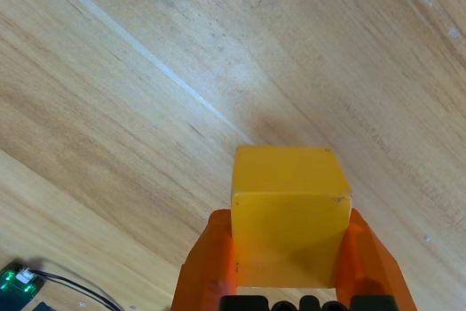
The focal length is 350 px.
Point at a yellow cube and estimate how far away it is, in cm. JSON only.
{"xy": [290, 211], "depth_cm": 11.8}
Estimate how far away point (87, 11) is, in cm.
15.2
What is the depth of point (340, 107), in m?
0.172
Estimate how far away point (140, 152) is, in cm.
18.1
